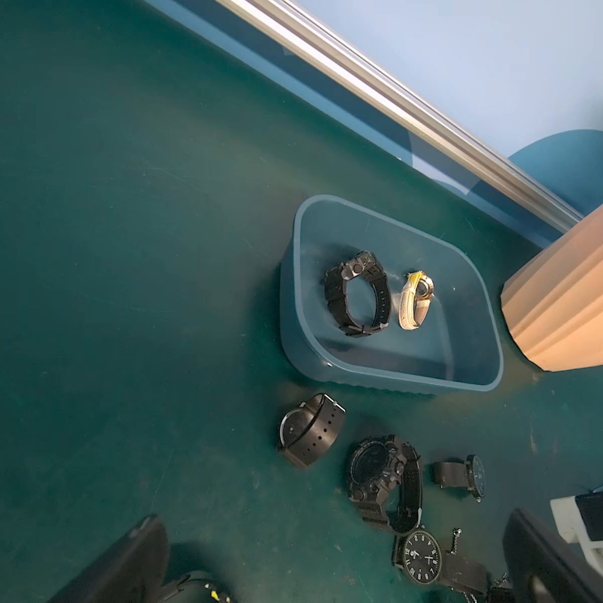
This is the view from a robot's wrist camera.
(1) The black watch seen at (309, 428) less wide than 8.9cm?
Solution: Yes.
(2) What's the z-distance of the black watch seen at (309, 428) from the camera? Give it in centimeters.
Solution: About 23.6cm.
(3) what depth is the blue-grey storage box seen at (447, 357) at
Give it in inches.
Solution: About 15.5in.
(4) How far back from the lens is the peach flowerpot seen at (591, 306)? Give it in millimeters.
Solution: About 399mm.
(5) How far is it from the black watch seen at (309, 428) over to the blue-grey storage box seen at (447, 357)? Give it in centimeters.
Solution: About 21.9cm.
